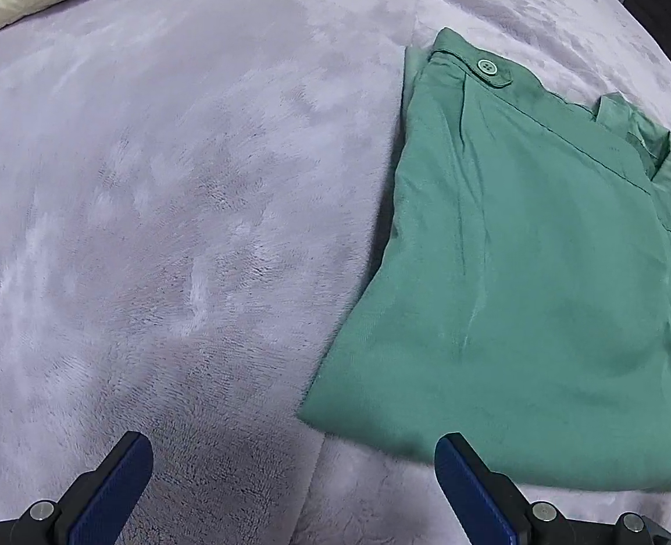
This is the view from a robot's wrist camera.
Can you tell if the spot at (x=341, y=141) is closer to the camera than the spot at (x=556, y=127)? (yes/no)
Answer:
Yes
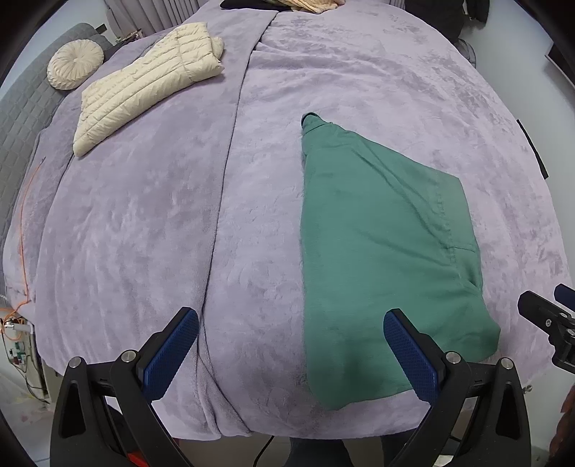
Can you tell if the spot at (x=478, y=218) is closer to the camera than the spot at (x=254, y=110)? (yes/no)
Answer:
Yes
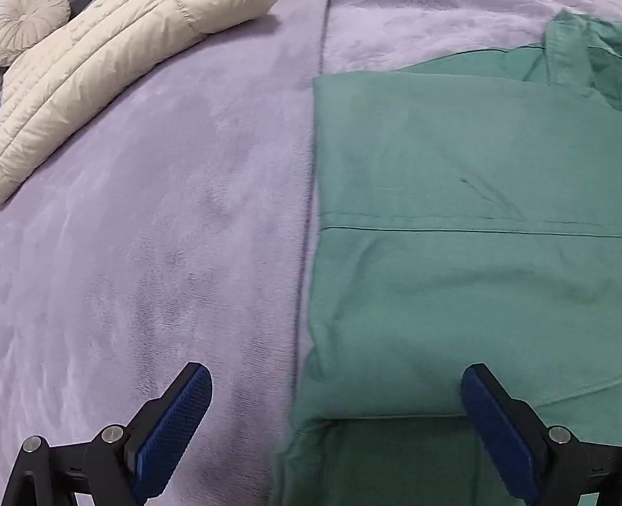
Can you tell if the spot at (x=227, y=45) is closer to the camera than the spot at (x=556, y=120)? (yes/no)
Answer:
No
